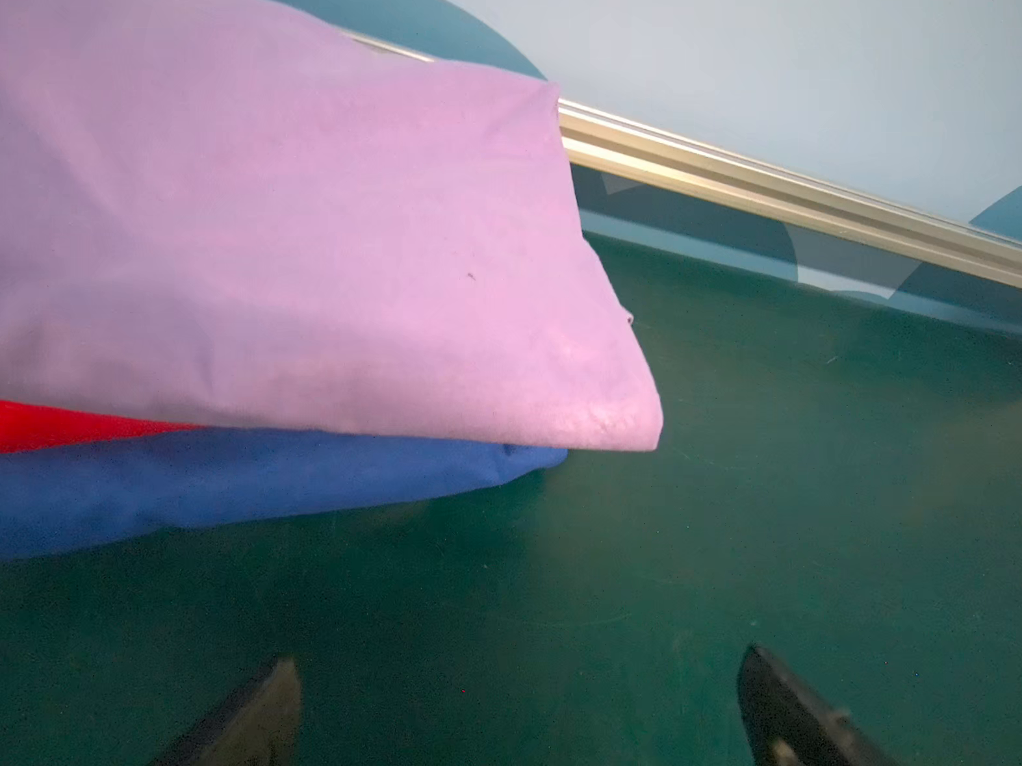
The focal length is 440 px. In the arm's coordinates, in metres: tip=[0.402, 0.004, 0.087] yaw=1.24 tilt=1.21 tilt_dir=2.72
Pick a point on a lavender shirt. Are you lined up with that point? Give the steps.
Lavender shirt: at (255, 242)
Going straight down, the gripper lands at: (464, 721)
Gap right in the image ≈ -0.081 m
Gap up in the image ≈ 0.090 m
Image right, in the arm's axes = (cos(yaw), sin(yaw)) = (cos(1.24), sin(1.24)) = (0.325, 0.946)
Image up, in the arm's axes = (-sin(yaw), cos(yaw)) = (-0.946, 0.325)
Move = gap right · image right + gap up · image up = -0.081 · (0.325, 0.946) + 0.090 · (-0.946, 0.325) = (-0.111, -0.047) m
Goal = tip + move = (0.402, 0.004) + (-0.111, -0.047) = (0.291, -0.043) m
Length of the move = √((-0.111)² + (-0.047)²) = 0.121 m
Lined up (within 0.02 m)? 0.121 ≥ 0.02, so no
